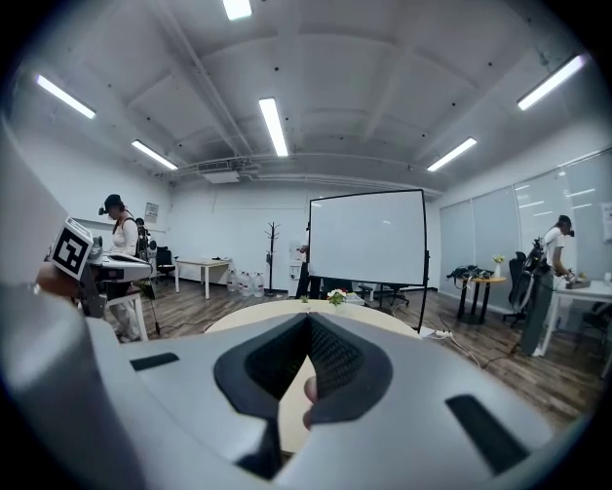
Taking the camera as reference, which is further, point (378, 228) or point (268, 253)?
point (268, 253)

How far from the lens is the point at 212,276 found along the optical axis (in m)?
3.66

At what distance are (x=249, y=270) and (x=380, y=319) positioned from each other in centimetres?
336.8

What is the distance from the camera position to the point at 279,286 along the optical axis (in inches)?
137.35

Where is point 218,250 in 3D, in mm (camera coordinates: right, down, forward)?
(-2360, 165, 3662)

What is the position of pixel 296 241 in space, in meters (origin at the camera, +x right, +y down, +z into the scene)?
(-0.224, -0.094, 3.546)

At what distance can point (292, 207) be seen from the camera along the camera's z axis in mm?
3666

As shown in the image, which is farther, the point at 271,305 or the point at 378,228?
the point at 378,228

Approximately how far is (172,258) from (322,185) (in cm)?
499.5

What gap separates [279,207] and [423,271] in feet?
10.93

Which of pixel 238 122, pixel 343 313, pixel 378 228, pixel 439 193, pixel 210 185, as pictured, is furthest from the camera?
pixel 210 185

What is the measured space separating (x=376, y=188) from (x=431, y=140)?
1.75m

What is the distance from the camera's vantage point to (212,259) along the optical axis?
349.2 cm

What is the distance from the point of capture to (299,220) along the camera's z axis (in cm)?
362.2

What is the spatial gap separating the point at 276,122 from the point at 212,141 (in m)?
2.07

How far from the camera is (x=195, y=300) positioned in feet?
8.15

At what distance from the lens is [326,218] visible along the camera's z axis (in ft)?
5.17

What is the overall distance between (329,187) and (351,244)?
8.857ft

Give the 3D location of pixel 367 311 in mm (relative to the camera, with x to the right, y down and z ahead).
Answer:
(400, 433, 869)

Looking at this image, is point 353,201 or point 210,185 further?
point 210,185

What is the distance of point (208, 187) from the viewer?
12.627ft

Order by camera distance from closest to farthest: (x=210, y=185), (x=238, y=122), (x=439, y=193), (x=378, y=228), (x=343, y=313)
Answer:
(x=343, y=313) → (x=378, y=228) → (x=238, y=122) → (x=439, y=193) → (x=210, y=185)

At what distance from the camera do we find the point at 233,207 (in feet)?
12.32
